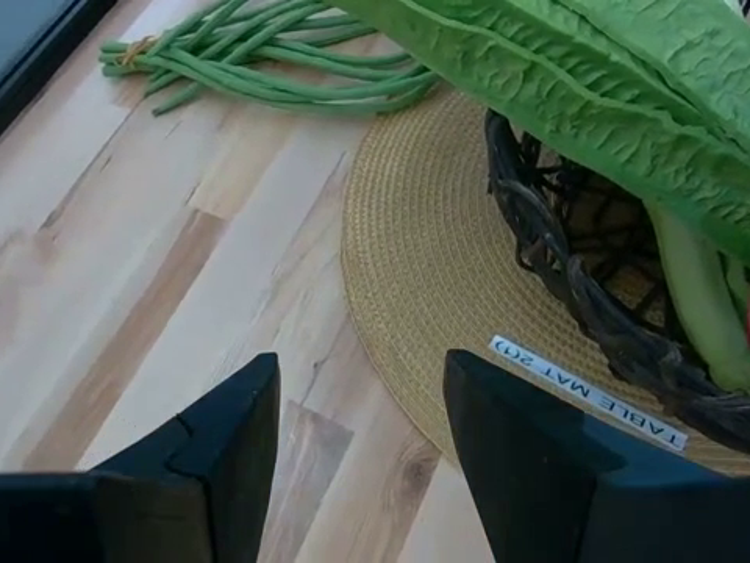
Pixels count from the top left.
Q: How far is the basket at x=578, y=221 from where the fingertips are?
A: About 9 in from the basket at x=578, y=221.
